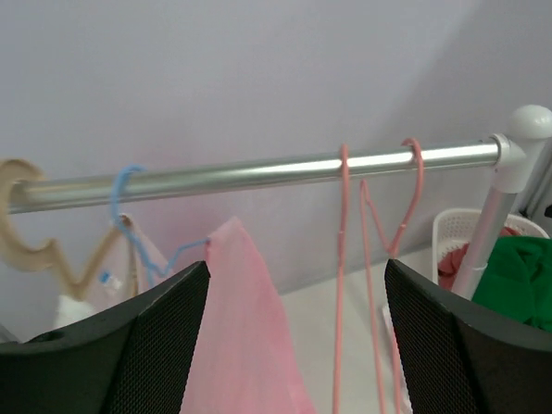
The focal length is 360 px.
To bring the tool in line with the pale pink garment seen at (245,397), nudge it left.
The pale pink garment seen at (245,397) lies at roughly 0.477m from the camera.
